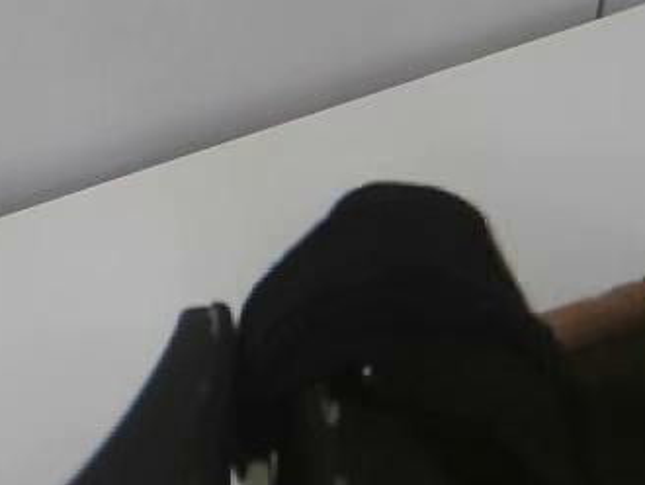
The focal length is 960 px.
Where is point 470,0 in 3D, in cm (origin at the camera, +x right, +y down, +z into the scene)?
(9.3, -15.2, 60.3)

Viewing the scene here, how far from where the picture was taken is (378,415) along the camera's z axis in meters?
0.095

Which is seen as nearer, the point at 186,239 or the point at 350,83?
the point at 186,239

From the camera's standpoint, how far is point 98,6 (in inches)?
18.72

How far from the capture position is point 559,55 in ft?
1.910

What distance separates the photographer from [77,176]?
53.4 cm

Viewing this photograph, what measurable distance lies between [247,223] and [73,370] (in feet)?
0.374

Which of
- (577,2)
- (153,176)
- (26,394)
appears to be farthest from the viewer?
(577,2)

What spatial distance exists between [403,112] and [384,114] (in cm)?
1.1

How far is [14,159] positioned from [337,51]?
201mm

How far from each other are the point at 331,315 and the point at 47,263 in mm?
371

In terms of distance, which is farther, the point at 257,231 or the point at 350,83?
the point at 350,83

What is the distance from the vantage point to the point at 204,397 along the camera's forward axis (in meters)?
0.095

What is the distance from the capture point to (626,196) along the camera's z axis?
19.20 inches

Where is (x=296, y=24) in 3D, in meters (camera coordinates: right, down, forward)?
(-0.015, -0.125, 0.546)

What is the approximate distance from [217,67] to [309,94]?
0.071 m

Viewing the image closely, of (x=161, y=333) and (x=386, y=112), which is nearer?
(x=161, y=333)

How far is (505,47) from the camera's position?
0.645 meters

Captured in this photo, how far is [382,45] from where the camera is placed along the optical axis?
589mm

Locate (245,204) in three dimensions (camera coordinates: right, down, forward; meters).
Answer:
(-0.039, -0.019, 0.486)

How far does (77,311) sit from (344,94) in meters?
0.241

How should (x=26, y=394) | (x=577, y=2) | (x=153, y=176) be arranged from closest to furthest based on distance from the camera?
(x=26, y=394), (x=153, y=176), (x=577, y=2)

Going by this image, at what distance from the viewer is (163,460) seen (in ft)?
0.278
